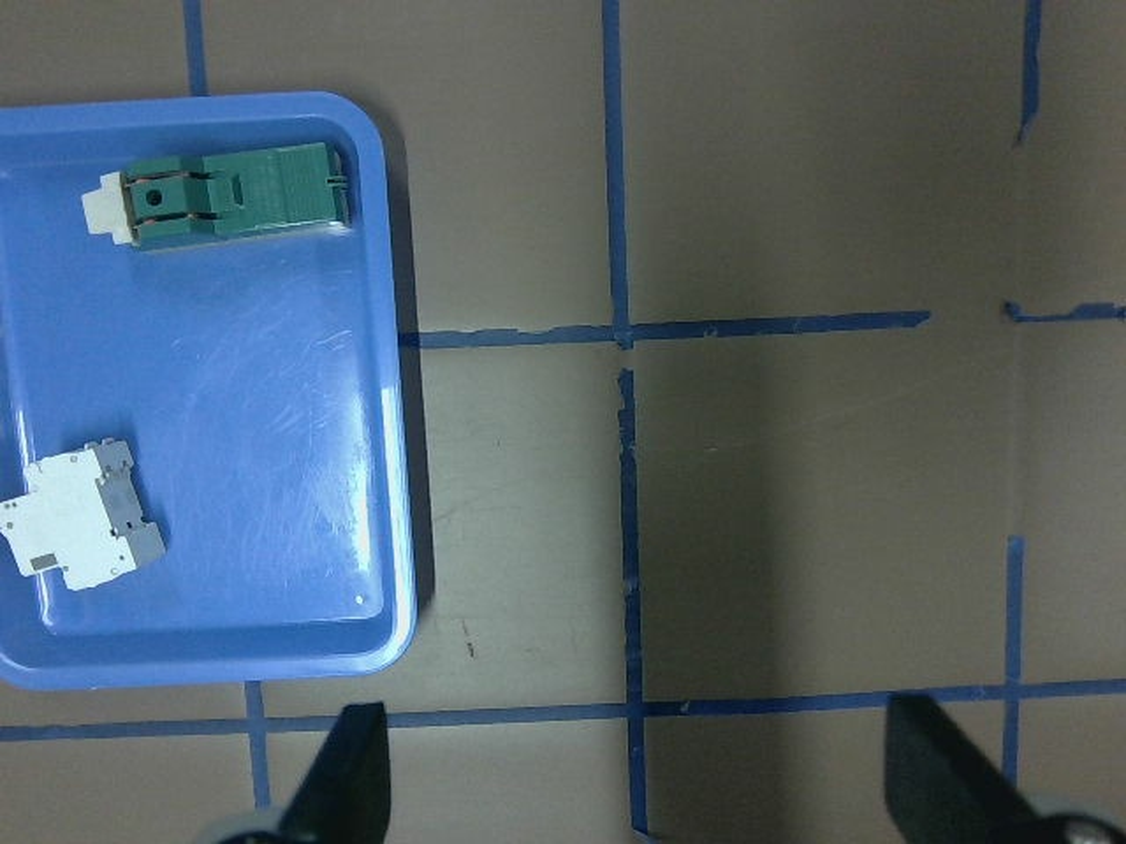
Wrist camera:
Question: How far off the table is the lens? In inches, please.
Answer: 19.2 inches.

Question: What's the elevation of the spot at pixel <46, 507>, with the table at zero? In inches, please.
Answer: 1.5 inches.

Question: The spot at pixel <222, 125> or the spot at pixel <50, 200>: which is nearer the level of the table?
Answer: The spot at pixel <50, 200>.

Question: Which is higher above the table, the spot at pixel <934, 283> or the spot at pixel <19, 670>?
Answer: The spot at pixel <19, 670>.

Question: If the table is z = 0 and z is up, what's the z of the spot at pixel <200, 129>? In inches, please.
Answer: 0.9 inches.

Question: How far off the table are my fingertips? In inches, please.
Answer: 13.2 inches.

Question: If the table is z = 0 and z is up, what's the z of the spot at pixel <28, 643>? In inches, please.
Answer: 0.6 inches.

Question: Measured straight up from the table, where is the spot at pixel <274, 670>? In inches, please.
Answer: 0.8 inches.

